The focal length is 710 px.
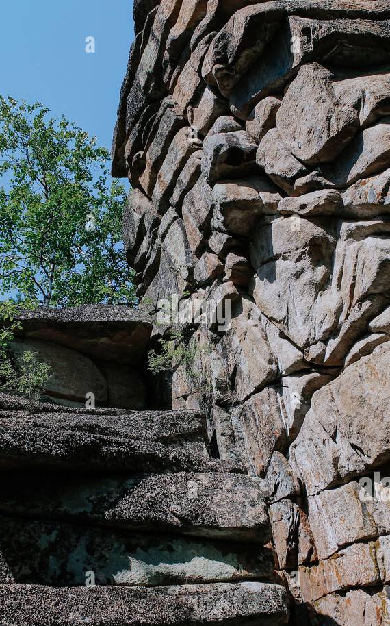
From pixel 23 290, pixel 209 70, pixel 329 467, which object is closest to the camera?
pixel 329 467

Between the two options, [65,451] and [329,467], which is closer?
[65,451]

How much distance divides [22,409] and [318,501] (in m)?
4.40

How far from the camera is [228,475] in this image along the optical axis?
790cm

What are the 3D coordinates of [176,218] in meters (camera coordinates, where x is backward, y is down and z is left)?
(-15.47, -2.03, 0.39)

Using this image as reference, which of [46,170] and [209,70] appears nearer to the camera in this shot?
[209,70]

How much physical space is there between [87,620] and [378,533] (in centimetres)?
423

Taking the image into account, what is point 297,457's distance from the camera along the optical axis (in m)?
10.3

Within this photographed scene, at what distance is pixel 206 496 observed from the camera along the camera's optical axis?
24.6 feet

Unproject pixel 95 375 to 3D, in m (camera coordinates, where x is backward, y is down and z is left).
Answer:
(-14.53, 1.29, 2.04)

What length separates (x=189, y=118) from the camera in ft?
46.9

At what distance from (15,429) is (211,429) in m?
5.46

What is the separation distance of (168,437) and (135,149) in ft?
30.1

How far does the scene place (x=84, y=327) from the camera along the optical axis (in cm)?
1441

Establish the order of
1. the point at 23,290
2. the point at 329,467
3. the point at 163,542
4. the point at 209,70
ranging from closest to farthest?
the point at 163,542
the point at 329,467
the point at 209,70
the point at 23,290

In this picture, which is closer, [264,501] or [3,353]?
[264,501]

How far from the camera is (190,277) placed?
14366 mm

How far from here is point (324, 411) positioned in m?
9.78

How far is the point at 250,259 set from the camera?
12.0 metres

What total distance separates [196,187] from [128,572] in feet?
28.6

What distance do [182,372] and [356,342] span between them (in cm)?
489

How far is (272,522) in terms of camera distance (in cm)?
1039

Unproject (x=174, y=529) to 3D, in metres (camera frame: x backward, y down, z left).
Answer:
(-7.17, 2.21, 0.21)
